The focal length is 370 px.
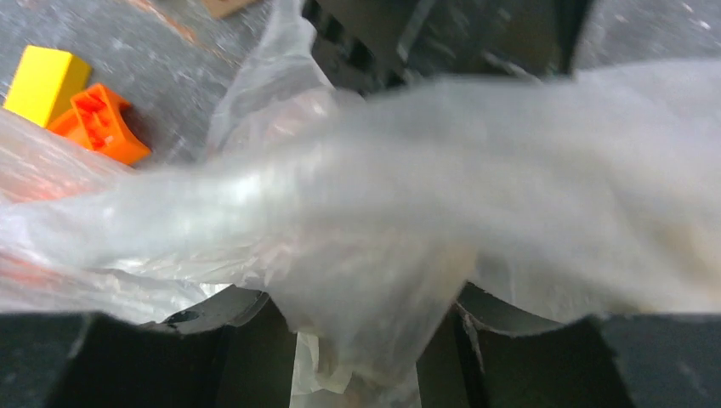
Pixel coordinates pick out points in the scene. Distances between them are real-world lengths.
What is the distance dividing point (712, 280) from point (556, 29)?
0.110 m

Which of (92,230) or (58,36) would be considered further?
(58,36)

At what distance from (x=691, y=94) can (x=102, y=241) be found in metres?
0.254

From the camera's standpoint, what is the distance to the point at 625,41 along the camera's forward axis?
0.165m

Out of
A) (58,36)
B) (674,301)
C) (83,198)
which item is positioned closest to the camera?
(674,301)

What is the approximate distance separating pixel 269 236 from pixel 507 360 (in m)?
0.113

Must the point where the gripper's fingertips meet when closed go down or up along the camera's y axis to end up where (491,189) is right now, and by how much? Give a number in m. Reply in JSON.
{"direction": "up", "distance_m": 0.023}

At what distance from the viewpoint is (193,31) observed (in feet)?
0.610

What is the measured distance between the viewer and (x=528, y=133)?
0.466 ft

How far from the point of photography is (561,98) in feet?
0.497

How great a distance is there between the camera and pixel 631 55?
0.163 meters

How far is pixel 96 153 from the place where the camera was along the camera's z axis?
0.532 feet

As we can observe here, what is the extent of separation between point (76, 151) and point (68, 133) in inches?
0.46

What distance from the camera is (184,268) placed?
5.91 inches

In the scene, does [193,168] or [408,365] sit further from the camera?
[193,168]

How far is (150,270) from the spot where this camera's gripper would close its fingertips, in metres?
0.086

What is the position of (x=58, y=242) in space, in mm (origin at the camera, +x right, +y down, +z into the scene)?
(-124, 15, 150)

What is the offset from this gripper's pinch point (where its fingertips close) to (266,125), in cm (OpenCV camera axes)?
(-3.9, -5.2, 1.2)

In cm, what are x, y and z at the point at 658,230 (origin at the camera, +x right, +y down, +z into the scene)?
(11.3, 1.0, 13.7)

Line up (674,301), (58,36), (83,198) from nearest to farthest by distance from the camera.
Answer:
(674,301)
(83,198)
(58,36)

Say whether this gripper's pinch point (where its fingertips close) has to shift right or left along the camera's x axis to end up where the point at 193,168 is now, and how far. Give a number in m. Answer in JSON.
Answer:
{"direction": "left", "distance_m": 0.074}

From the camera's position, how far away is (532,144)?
14.3 centimetres

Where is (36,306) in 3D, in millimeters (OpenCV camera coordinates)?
(-131, 41, 148)

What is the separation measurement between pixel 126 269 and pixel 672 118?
0.768 ft

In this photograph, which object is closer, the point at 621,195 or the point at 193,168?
the point at 621,195

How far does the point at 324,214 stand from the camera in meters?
0.142

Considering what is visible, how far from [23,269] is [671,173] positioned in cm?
26.2
